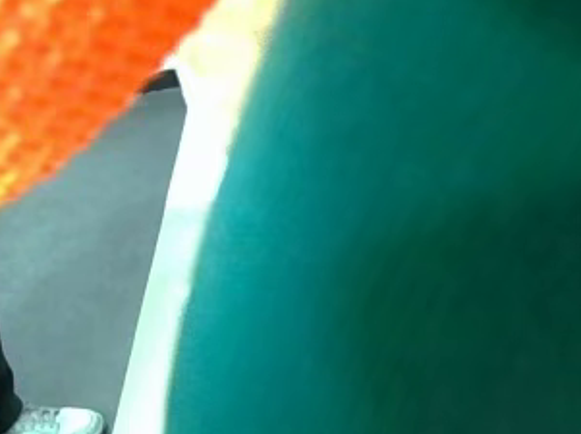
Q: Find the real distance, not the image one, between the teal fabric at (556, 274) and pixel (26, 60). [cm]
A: Roughly 5.3 cm in a straight line.
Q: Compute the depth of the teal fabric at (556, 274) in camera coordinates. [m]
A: It's roughly 0.061 m from the lens.
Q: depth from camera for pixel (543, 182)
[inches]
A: 2.3 in.
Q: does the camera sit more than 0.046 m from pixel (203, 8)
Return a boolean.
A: true
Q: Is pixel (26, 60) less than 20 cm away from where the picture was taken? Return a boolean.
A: true
